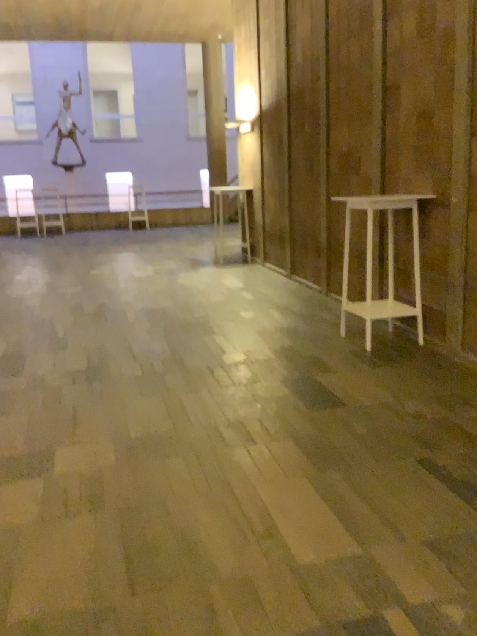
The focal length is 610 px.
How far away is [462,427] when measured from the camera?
3.33 metres

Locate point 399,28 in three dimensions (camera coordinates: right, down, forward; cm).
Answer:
(126, -226, 467)

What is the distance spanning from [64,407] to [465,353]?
280cm

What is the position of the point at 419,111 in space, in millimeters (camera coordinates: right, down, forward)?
(1384, -1577, 4589)

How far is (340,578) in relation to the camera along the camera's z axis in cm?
217

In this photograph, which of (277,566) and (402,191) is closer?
(277,566)

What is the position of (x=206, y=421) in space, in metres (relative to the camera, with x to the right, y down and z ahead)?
(-0.18, 0.59, 3.51)

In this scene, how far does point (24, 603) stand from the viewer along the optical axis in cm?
210

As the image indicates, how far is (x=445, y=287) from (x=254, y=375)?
1602 millimetres

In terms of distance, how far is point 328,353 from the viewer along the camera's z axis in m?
4.69

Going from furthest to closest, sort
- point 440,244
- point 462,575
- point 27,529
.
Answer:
point 440,244
point 27,529
point 462,575

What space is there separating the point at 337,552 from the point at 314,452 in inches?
31.9

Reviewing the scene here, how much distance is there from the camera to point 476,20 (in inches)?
152

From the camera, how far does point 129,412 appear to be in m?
3.66

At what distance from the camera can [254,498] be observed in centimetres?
269

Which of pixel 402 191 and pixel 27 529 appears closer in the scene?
pixel 27 529

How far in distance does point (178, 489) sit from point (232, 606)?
2.60 feet

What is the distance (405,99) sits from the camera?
4709 millimetres

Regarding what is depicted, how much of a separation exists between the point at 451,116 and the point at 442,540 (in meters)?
3.05

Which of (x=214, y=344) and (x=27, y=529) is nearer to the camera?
(x=27, y=529)

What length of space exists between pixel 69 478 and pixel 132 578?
0.84 metres

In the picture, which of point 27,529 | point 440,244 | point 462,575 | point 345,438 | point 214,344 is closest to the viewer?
point 462,575

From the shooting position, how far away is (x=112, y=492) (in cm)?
277
